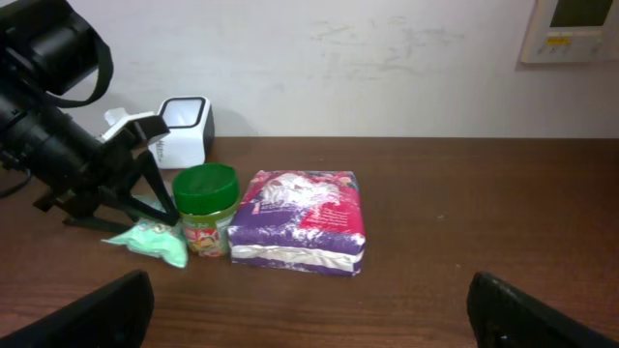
what is distance of point 275,109 to the camera
Use a full sentence.
Answer:
The photo places point 275,109 at a depth of 61.0 cm.
what is distance of point 24,76 to the camera
Use a full sentence.
Answer:
The photo places point 24,76 at a depth of 26.4 cm.
what is distance of point 473,81 to the camera
Use a full sentence.
Answer:
The photo places point 473,81 at a depth of 55.9 cm.
what is distance of point 462,262 to the camera
Use a full sentence.
Answer:
The photo places point 462,262 at a depth of 32.8 cm.
what is distance of point 365,16 to the camera
Use a full sentence.
Answer:
The photo places point 365,16 at a depth of 52.0 cm.
what is distance of point 415,216 to the camera
Use a full sentence.
Answer:
The photo places point 415,216 at a depth of 39.9 cm.
Depth of point 395,184 from the viewer? Use a full sentence.
Answer:
In camera coordinates, point 395,184 has a depth of 46.7 cm.
How far is point 365,16 away from point 415,216? Use a full sentence.
Answer:
The estimated distance from point 415,216 to point 365,16 is 34.0 cm.
